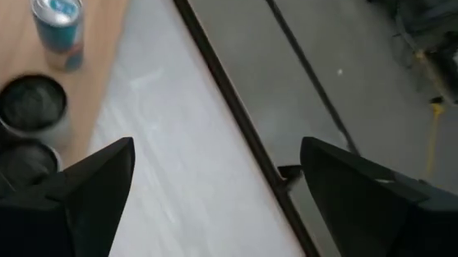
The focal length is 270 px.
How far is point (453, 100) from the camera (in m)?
2.323
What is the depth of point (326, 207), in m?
0.089
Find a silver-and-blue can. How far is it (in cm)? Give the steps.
Position in the image: (57, 6)
Opposite edges: (37, 33), (83, 21)
Size in the image = √((83 - 37)² + (33 - 21)²) = 48 px
Real size ≈ 5.3 cm
Depth = focal length × real size / size in the image = 270 × 5.3 / 48 = 29.8 cm
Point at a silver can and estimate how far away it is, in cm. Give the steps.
Position in the image: (33, 102)
Opposite edges: (28, 138), (44, 76)
Size in the image = √((44 - 28)² + (138 - 76)²) = 64 px
Real size ≈ 5.8 cm
Depth = focal length × real size / size in the image = 270 × 5.8 / 64 = 24.5 cm
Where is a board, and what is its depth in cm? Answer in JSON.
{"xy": [0, 43], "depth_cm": 37.2}
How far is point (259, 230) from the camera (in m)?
0.494
